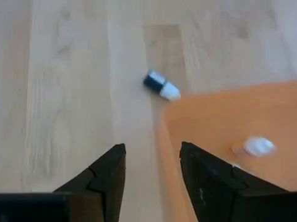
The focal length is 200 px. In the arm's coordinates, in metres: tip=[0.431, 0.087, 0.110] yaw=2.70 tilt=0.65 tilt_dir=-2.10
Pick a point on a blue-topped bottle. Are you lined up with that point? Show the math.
Blue-topped bottle: pixel (161, 85)
Spot straight below the gripper: (135, 160)
Gap right in the picture ≈ 0.028 m
Gap up in the picture ≈ 0.079 m
Picture right, in the arm's axes = (cos(yaw), sin(yaw)) = (cos(2.70), sin(2.70)) = (-0.904, 0.427)
Picture up, in the arm's axes = (-sin(yaw), cos(yaw)) = (-0.427, -0.904)
Move = gap right × picture right + gap up × picture up = 0.028 × (-0.904, 0.427) + 0.079 × (-0.427, -0.904) = (-0.059, -0.059) m
Goal = tip + move = (0.431, 0.087) + (-0.059, -0.059) = (0.372, 0.028) m
Length of the move = √((-0.059)² + (-0.059)²) = 0.083 m
Lined up (within 0.02 m)? 0.083 ≥ 0.02, so no
